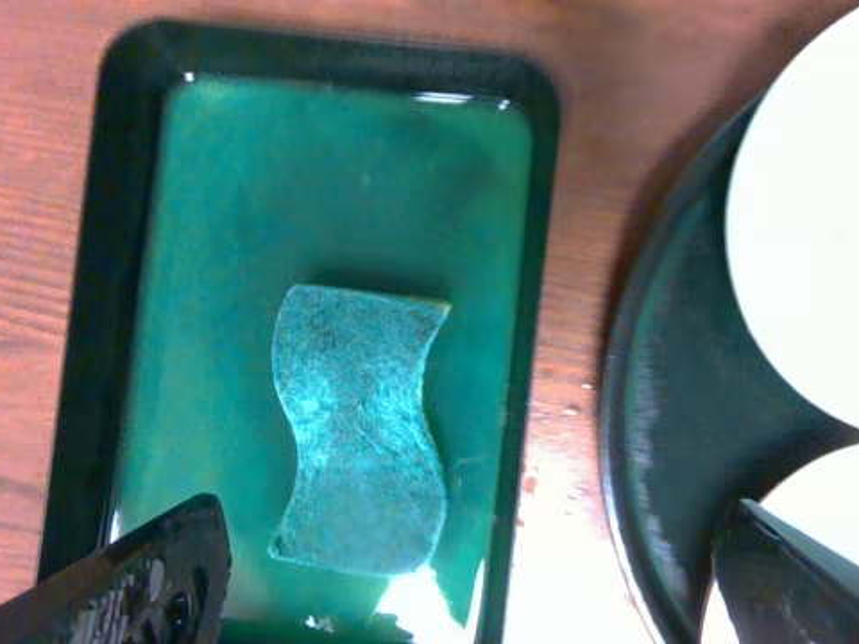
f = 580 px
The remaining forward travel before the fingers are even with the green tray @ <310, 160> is 20.5cm.
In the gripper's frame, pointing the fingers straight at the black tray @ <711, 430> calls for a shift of 10.9cm right and 8.7cm down.
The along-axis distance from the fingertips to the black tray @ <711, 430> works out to 14.4cm.
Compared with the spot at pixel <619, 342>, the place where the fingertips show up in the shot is lower.
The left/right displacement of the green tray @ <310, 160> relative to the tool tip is 7.5cm left.
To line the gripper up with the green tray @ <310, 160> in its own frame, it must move 2.1cm up.
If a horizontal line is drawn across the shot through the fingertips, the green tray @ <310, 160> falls above it.
